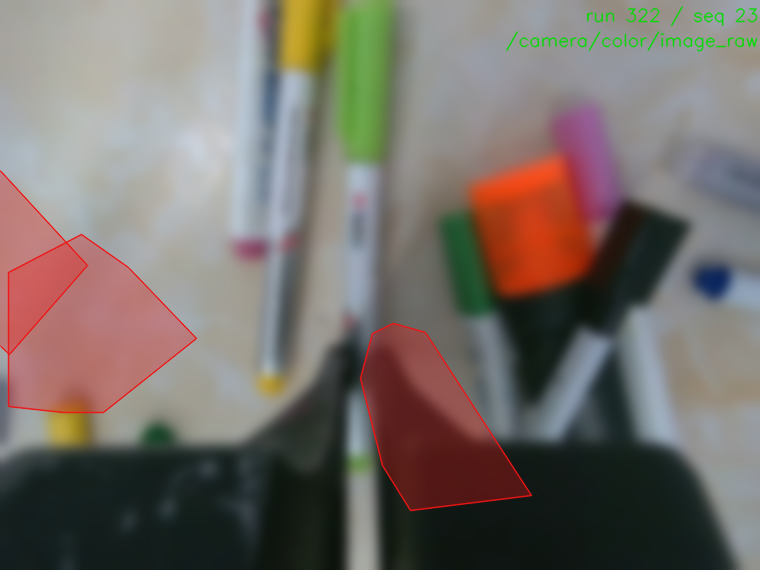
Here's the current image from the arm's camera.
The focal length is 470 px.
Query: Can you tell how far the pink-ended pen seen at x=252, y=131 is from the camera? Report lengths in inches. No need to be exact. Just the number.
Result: 5
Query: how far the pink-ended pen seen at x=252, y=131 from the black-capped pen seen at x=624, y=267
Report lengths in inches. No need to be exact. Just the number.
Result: 4
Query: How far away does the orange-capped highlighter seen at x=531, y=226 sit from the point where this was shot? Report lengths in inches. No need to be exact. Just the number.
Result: 5
